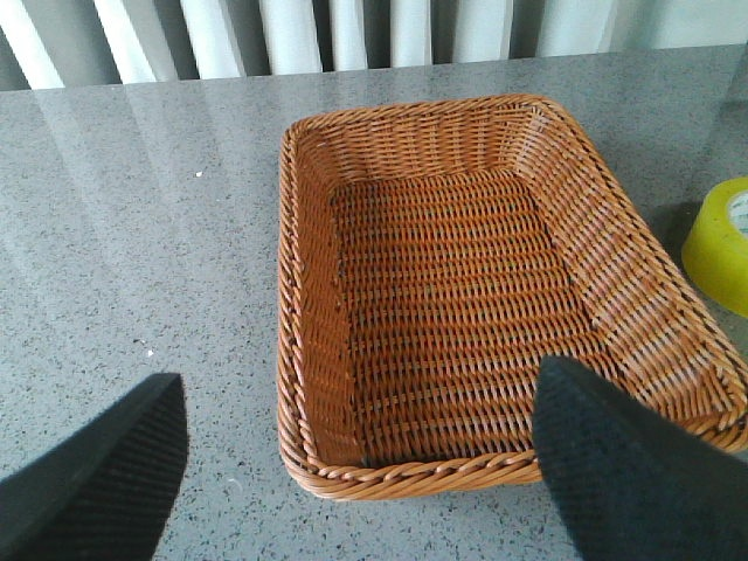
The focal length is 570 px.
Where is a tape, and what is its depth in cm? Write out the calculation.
Position in the image: (715, 248)
Edge pixels: (714, 187), (714, 299)
Span in the image = 299 − 187 = 112 px
Physical span ≈ 8.6 cm
Distance from the camera = focal length × physical span ÷ span in the image = 570 × 8.6 ÷ 112 = 43.8 cm
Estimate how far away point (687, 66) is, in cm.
66.8
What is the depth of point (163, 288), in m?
0.443
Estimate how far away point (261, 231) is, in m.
0.485
